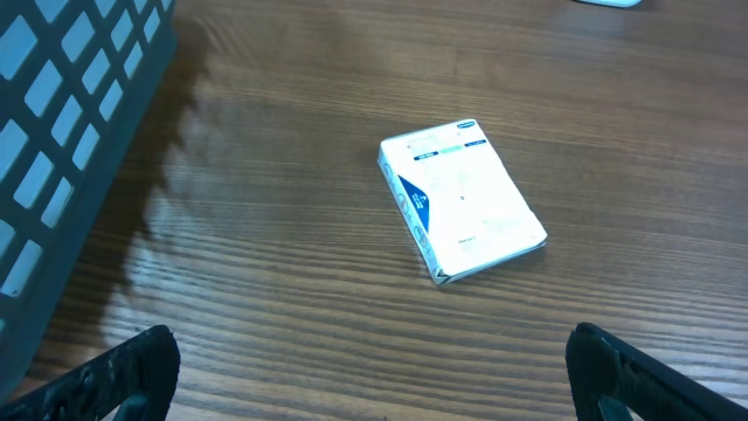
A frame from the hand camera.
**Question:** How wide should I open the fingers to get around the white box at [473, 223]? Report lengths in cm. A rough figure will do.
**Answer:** 8 cm.

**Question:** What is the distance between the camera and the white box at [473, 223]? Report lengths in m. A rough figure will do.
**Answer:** 0.25 m.

